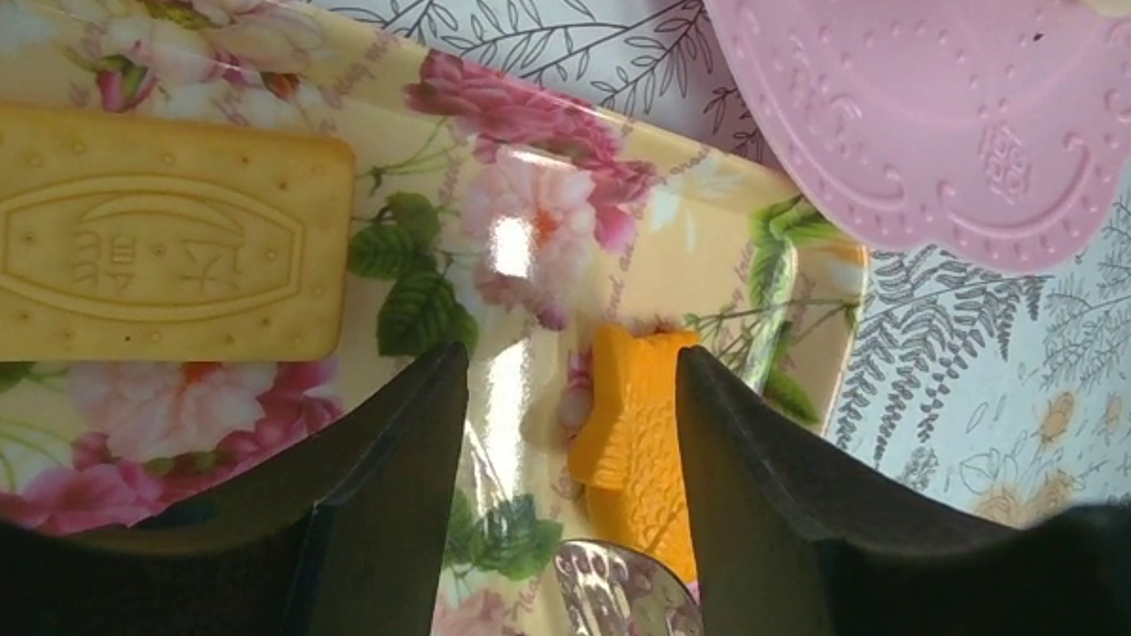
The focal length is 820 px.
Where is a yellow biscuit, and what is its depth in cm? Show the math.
Location: (131, 239)
Endpoints: (128, 359), (136, 118)
Size in the image = √((136 − 128)² + (359 − 118)²) = 241 px
Physical size ≈ 3.4 cm
Distance = focal length × physical size / size in the image = 820 × 3.4 / 241 = 11.6 cm
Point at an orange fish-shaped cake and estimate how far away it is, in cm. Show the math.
Location: (628, 443)
Endpoints: (631, 547), (633, 335)
Size in the image = √((633 − 631)² + (547 − 335)²) = 212 px
Physical size ≈ 4.4 cm
Distance = focal length × physical size / size in the image = 820 × 4.4 / 212 = 17.0 cm
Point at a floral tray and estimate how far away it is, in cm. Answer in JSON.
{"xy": [543, 211], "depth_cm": 15.9}
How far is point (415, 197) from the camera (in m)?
0.145
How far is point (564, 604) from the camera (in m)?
0.182
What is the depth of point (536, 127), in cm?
14.7
